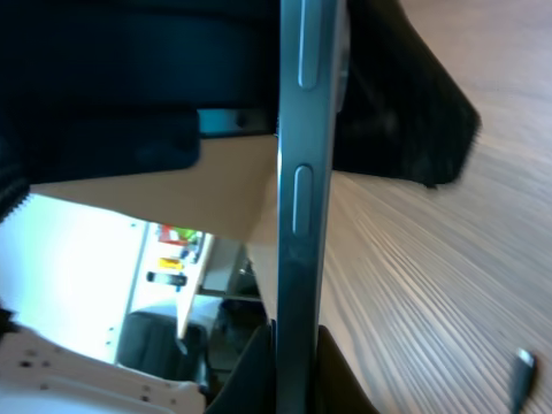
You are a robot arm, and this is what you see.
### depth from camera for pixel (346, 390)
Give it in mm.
Approximately 62 mm

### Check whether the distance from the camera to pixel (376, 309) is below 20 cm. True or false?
False

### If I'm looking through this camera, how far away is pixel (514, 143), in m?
Approximately 0.280 m

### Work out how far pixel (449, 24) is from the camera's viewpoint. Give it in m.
Approximately 0.385 m

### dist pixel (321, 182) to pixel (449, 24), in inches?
Approximately 16.3 in

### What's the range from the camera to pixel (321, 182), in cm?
Approximately 6.3 cm

